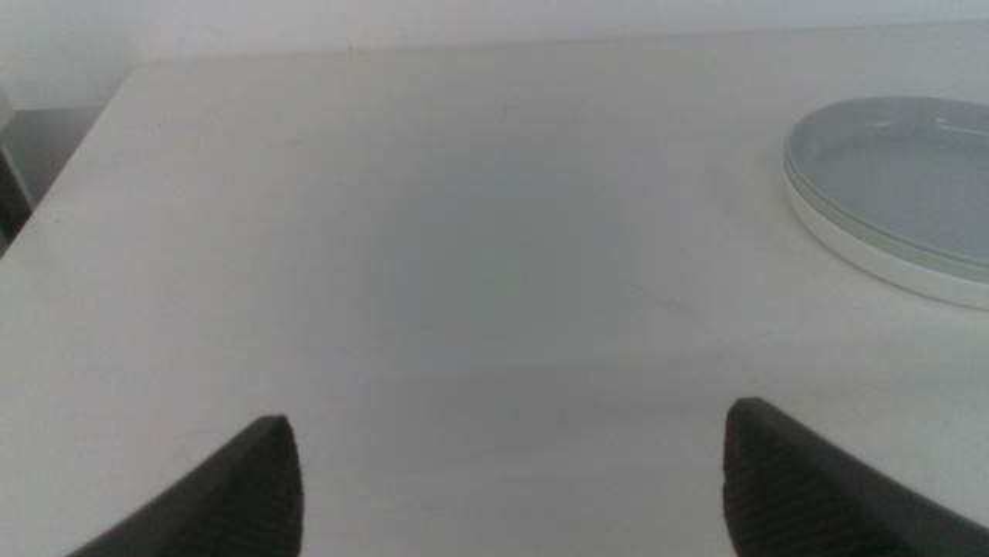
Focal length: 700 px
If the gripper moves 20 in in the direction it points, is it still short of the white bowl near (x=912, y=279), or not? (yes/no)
No.
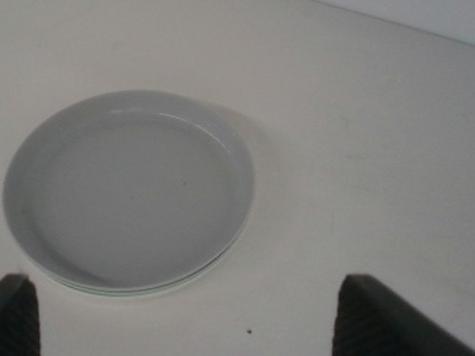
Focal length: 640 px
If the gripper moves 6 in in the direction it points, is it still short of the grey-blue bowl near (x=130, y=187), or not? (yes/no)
Yes.
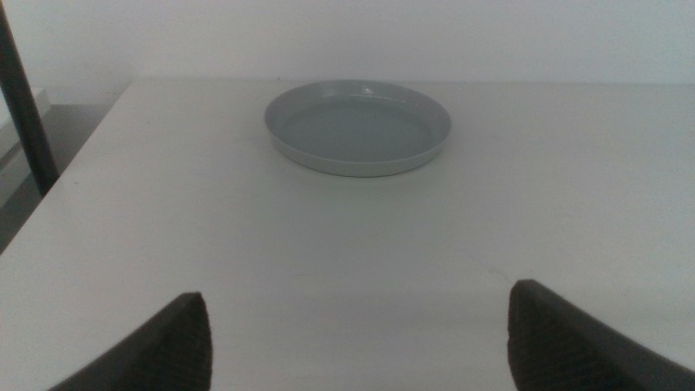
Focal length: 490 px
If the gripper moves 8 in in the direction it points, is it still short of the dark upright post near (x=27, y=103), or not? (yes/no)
Yes.
